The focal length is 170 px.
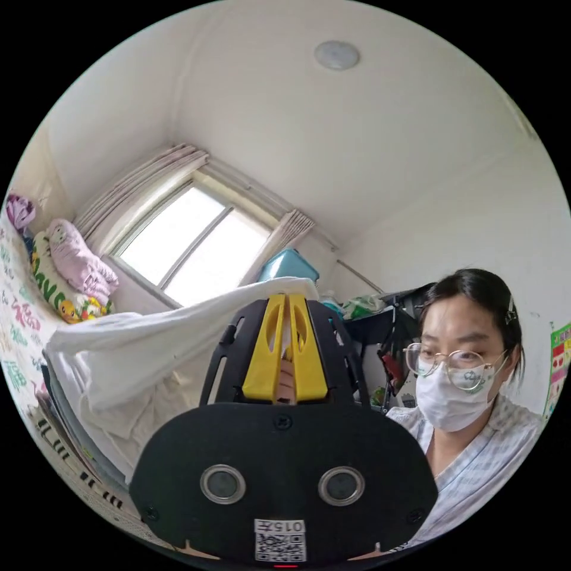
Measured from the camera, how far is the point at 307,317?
0.100 metres

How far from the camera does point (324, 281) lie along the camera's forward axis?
2.394 metres

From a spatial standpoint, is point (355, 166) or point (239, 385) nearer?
point (239, 385)

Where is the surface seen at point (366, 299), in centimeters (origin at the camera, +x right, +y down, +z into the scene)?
(53.1, 6.2, 107.1)

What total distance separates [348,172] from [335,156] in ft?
0.815

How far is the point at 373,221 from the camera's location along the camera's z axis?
6.957ft

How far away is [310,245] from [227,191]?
1479 millimetres

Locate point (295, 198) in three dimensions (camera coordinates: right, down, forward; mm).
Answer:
(98, -1345, 2241)

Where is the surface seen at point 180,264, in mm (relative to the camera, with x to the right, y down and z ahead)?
(-1265, -296, 1687)

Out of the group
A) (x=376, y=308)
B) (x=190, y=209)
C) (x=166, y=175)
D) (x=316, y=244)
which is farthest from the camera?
(x=316, y=244)

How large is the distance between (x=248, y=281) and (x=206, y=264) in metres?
0.673

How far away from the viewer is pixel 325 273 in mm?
2445

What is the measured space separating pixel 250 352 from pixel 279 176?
250.1cm

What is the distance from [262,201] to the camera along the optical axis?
223.6 cm

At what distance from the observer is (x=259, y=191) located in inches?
85.85

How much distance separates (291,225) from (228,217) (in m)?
0.911

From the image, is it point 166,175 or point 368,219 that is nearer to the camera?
point 166,175

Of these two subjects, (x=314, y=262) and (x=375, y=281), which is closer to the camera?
(x=375, y=281)

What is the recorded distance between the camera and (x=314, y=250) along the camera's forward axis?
248.3 cm

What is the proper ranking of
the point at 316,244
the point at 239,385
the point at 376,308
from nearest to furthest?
1. the point at 239,385
2. the point at 376,308
3. the point at 316,244

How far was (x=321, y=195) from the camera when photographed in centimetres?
207.0

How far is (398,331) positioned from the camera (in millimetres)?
678

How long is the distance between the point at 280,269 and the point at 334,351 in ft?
4.128
